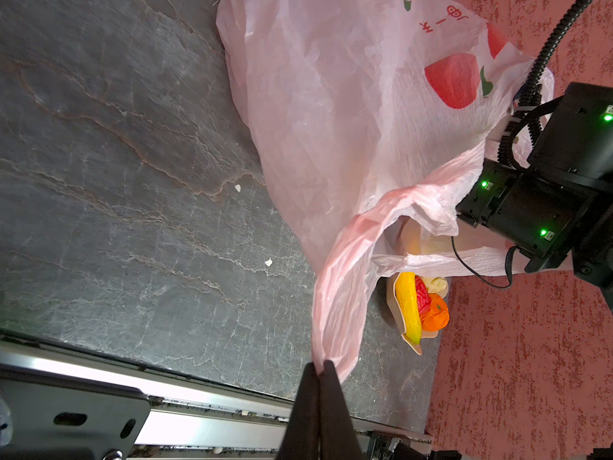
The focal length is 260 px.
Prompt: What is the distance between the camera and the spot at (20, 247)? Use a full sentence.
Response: The spot at (20, 247) has a depth from the camera of 15.3 centimeters.

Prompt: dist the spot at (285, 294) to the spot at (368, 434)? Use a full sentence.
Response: The vector from the spot at (285, 294) to the spot at (368, 434) has a length of 34.7 centimeters.

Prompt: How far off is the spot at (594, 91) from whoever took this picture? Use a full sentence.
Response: From the look of it, the spot at (594, 91) is 17.8 centimeters from the camera.

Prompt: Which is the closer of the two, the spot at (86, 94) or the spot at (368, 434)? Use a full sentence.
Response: Checking the spot at (86, 94) against the spot at (368, 434), the one with less depth is the spot at (86, 94).

